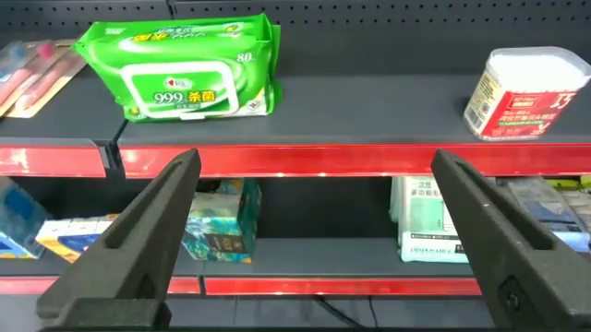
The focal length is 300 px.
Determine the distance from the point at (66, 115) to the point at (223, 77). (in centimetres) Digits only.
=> 22.3
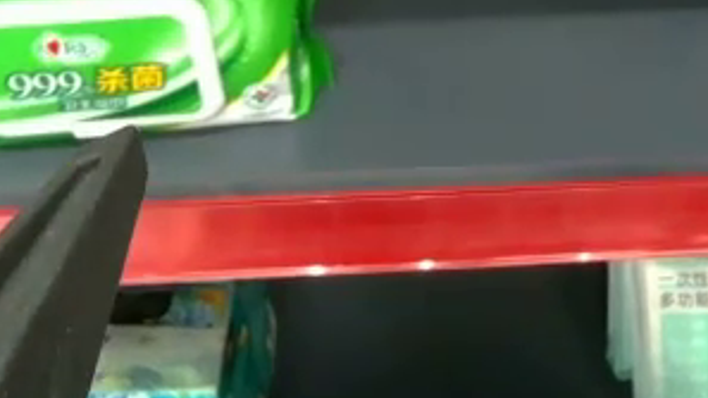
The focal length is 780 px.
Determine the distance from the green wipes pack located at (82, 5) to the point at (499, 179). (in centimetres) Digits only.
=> 19.2
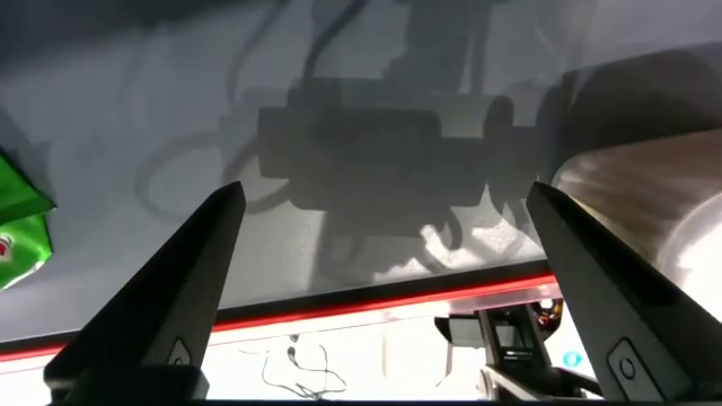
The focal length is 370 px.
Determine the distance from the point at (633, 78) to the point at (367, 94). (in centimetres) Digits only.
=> 10.6
